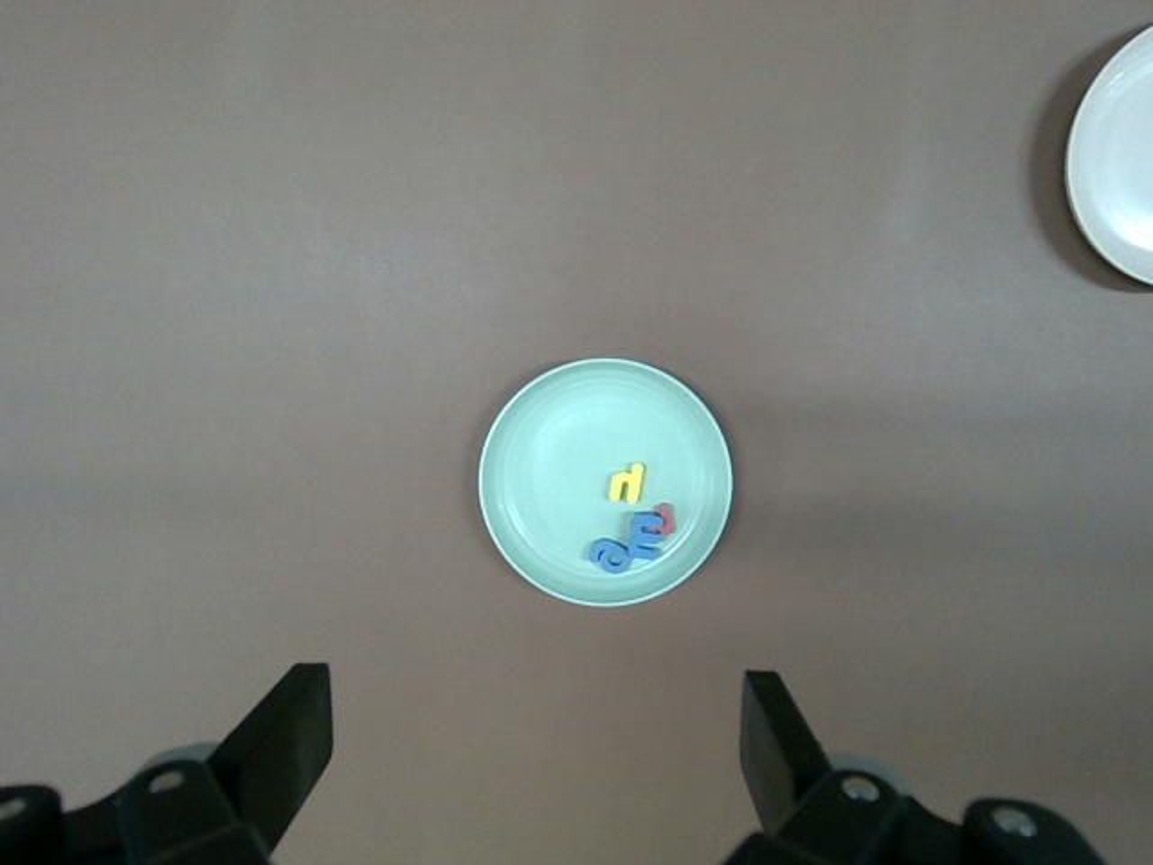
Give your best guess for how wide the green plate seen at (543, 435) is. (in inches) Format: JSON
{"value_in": 7.9}
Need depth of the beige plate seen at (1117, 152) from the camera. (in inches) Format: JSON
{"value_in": 21.0}
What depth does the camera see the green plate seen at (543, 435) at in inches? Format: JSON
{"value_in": 22.4}
